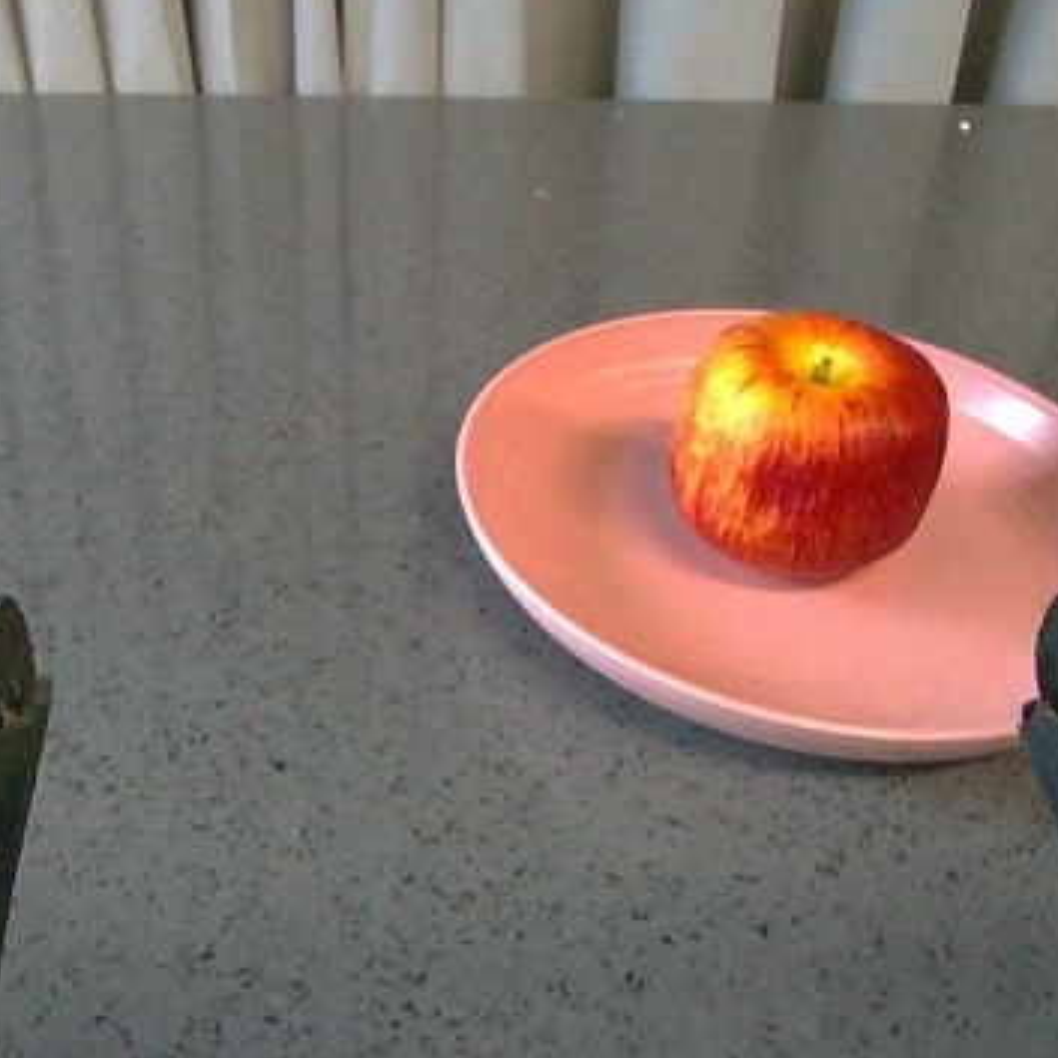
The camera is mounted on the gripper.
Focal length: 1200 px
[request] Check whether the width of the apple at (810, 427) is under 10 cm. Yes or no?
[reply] yes
